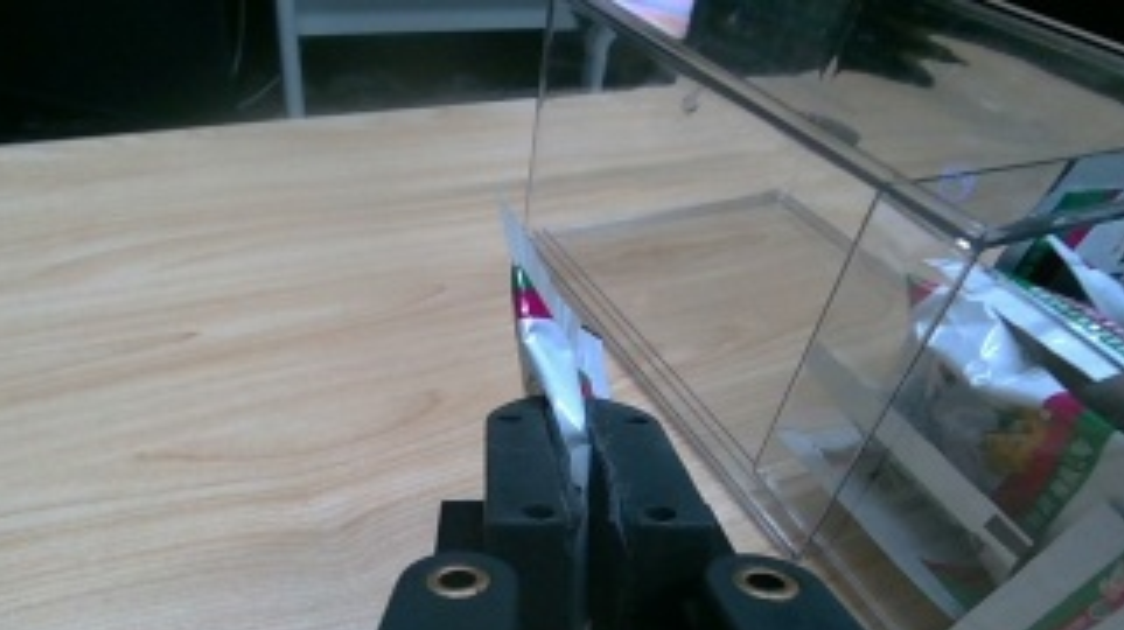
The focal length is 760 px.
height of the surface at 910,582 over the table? 23 mm.
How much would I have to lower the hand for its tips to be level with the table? 98 mm.
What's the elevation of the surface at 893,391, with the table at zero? 70 mm.
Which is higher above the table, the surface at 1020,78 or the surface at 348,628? The surface at 1020,78.
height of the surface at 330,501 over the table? 0 mm.
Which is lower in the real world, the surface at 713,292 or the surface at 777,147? The surface at 713,292.
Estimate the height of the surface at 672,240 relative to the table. 59 mm.
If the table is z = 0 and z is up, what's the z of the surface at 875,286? 89 mm.
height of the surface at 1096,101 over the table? 97 mm.
